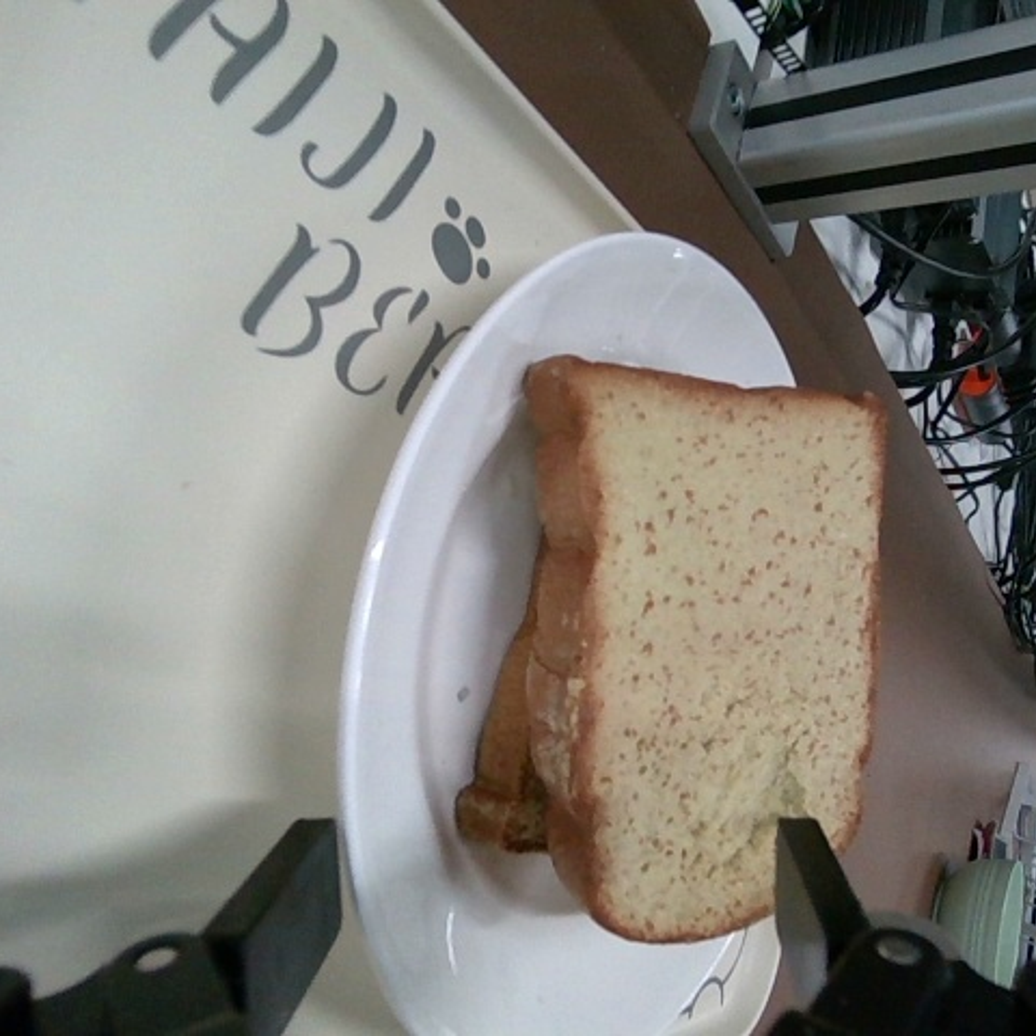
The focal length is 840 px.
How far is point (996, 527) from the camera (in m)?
0.813
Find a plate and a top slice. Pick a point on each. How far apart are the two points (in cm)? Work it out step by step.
Plate: at (421, 646), depth: about 19.3 cm
Top slice: at (726, 646), depth: about 21.1 cm
Offset across the image: about 7.3 cm
Depth offset = 21.1 - 19.3 = 1.8 cm
Total distance = sqrt(offset across the image^2 + depth offset^2) = sqrt(7.3^2 + 1.8^2) = 7.5 cm
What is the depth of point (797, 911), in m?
0.129
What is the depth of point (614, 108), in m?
0.247
